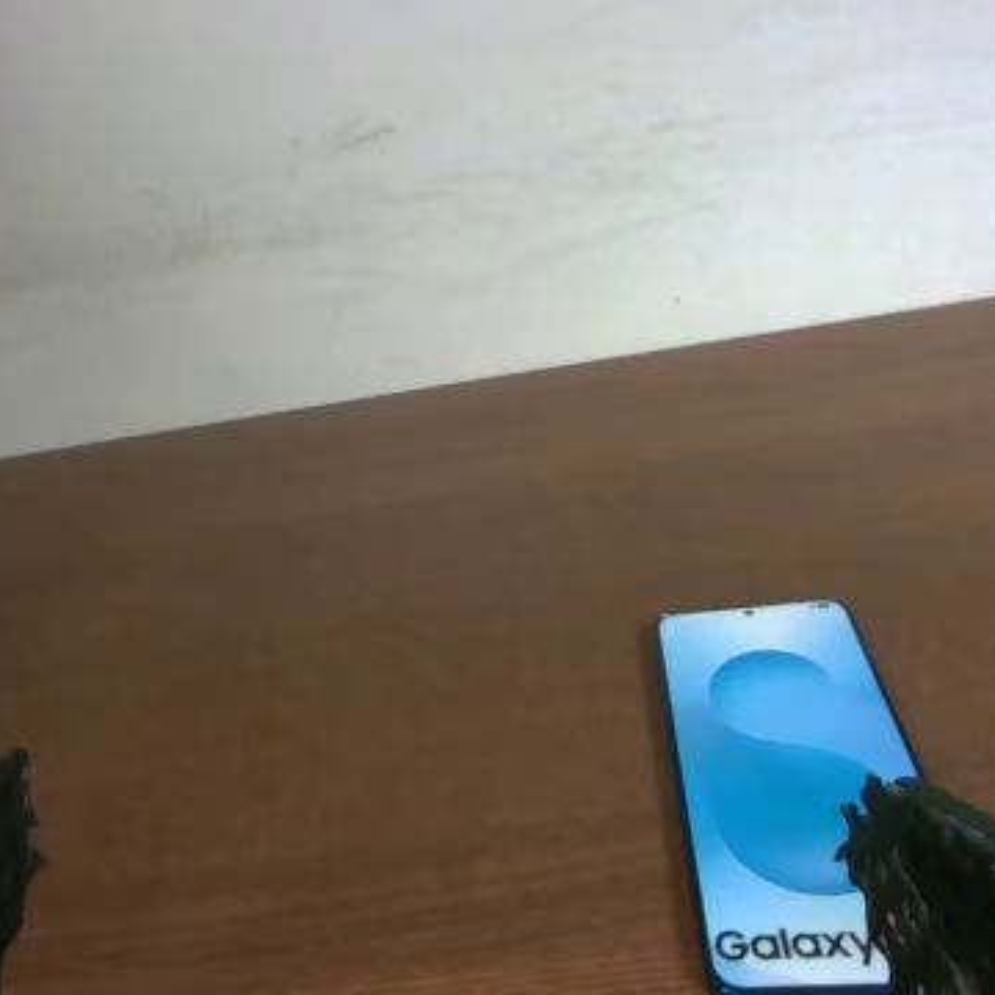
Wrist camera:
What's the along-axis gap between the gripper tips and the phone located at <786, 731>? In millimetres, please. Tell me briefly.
173 mm along the approach axis.

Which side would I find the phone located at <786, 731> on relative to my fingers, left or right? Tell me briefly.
Looks like right.

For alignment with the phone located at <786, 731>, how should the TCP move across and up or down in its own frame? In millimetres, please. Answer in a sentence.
It's 113 mm right and 137 mm down in the gripper's frame.

